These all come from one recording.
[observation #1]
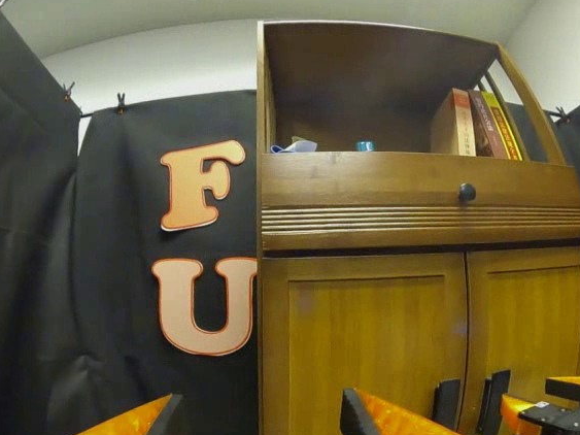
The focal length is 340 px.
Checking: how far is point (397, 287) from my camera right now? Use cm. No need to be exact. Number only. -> 41
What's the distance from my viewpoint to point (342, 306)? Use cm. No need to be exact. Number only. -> 40
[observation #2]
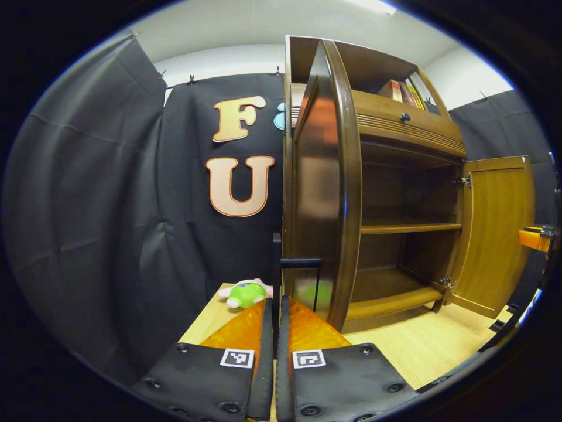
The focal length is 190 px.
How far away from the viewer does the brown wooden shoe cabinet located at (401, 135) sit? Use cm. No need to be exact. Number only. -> 35
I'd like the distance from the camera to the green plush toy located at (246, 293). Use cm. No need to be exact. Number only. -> 61
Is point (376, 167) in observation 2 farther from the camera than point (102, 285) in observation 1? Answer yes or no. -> No
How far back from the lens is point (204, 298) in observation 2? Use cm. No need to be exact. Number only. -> 90
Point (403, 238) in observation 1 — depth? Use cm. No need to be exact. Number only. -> 41
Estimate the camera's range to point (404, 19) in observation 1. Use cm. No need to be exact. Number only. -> 191
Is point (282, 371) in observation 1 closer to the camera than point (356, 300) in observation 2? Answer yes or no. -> Yes
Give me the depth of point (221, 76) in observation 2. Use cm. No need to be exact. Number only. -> 88
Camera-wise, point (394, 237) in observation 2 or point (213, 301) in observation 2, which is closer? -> point (213, 301) in observation 2
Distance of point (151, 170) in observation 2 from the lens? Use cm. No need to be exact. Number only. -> 72
